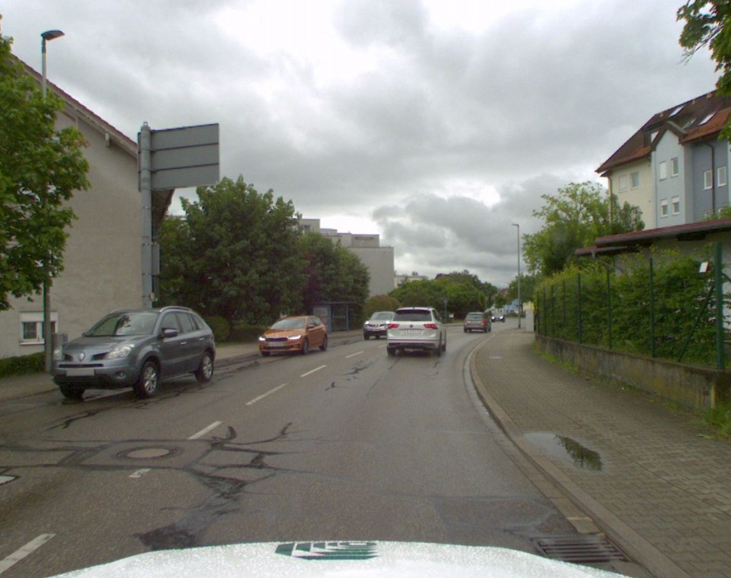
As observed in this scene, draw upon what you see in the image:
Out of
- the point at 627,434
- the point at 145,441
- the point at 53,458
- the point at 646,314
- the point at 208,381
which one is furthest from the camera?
the point at 208,381

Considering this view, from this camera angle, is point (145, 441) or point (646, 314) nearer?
point (145, 441)

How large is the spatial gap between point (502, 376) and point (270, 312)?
2132 cm

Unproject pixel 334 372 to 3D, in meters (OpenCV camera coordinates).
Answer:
(-0.83, 2.04, 15.03)

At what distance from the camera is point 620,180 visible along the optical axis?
54.6m

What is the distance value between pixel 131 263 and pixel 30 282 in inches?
503

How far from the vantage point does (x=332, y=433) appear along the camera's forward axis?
7726 mm

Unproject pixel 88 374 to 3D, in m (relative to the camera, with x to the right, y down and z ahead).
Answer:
(-5.12, 1.56, 10.93)

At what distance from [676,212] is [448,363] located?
36942 millimetres

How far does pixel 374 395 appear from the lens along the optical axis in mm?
11113

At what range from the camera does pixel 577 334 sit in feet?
48.6

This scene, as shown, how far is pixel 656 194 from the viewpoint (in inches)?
1952

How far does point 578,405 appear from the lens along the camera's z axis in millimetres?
9862

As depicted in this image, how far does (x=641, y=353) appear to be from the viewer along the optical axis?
10929 mm

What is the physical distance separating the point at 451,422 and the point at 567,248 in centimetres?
4332

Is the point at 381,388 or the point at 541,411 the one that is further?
the point at 381,388

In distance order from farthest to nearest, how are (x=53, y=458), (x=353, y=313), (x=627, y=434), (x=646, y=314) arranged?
(x=353, y=313) → (x=646, y=314) → (x=627, y=434) → (x=53, y=458)

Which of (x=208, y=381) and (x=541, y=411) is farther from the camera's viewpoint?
(x=208, y=381)

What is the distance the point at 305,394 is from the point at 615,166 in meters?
49.3

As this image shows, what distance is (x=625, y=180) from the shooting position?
54114 millimetres

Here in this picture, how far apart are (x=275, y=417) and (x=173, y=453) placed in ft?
8.16

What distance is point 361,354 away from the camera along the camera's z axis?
840 inches

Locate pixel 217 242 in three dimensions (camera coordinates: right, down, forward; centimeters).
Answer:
(-800, -241, 3229)
